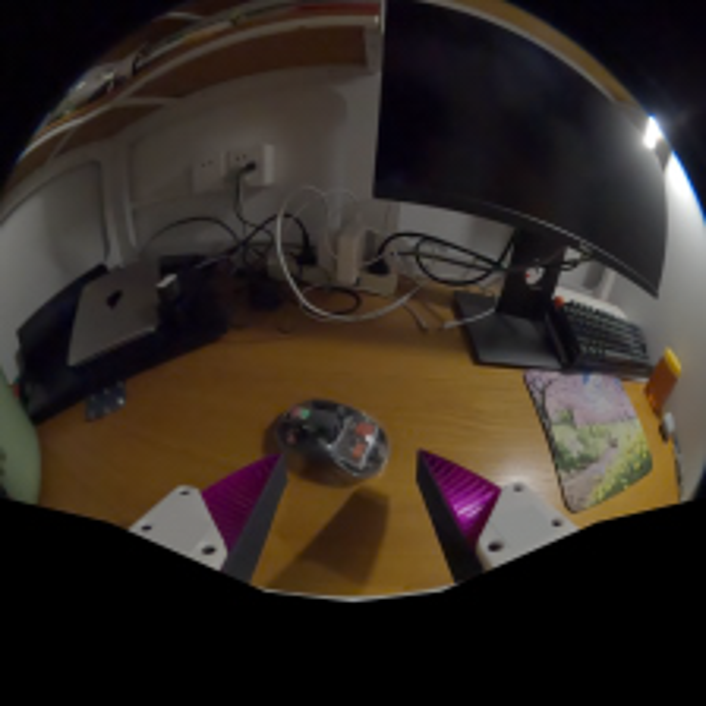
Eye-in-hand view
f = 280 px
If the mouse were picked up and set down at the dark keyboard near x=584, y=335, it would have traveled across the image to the right.
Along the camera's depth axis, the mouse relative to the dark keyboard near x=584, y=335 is closer.
